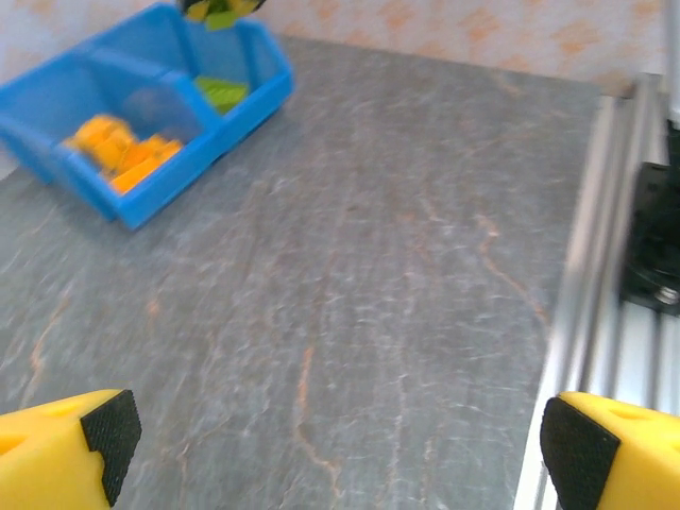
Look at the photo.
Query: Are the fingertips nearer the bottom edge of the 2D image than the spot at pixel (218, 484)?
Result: no
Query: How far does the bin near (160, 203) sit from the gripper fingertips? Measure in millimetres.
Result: ~440mm
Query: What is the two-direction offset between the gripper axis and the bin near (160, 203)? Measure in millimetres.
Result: left 205mm, down 81mm
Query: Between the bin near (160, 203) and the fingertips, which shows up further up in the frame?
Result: the bin near (160, 203)
